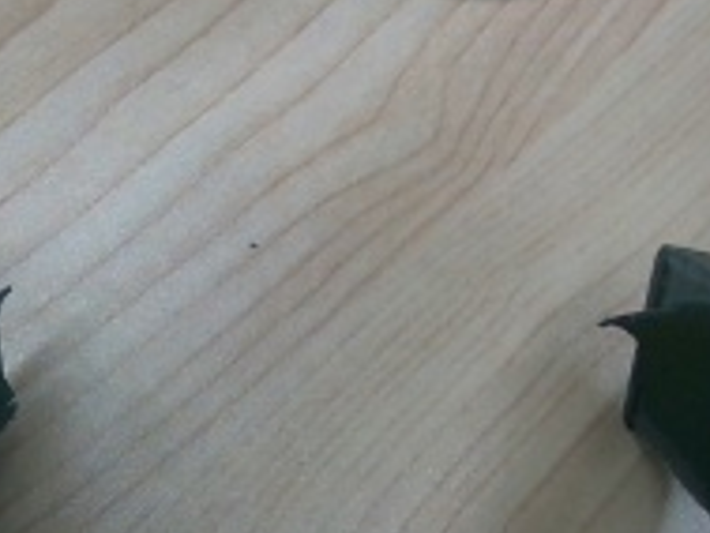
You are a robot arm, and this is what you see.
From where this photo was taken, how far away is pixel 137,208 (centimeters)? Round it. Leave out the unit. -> 11
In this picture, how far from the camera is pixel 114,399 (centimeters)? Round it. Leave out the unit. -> 10
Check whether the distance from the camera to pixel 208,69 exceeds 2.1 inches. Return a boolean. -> true
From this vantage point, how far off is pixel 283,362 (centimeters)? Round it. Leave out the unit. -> 10
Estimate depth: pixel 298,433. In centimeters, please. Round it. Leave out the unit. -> 10
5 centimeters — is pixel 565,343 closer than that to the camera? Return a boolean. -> false
